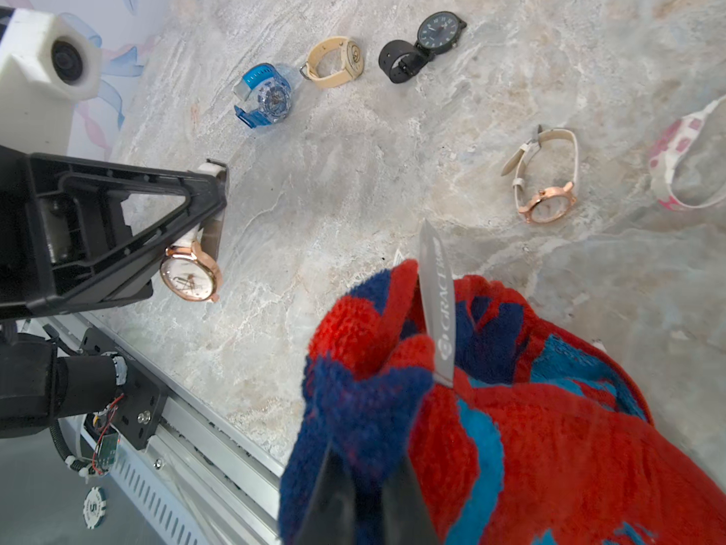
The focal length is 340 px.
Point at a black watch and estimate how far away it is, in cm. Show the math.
Pixel: (403, 57)
Edges: (384, 72), (458, 17)
Apparent size = √((458 - 384)² + (72 - 17)²) = 92 px
True size ≈ 8.7 cm
Distance from the camera = focal length × true size / apparent size = 340 × 8.7 / 92 = 32.2 cm
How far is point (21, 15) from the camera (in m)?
0.163
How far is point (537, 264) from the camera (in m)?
0.247
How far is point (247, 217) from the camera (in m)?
0.395
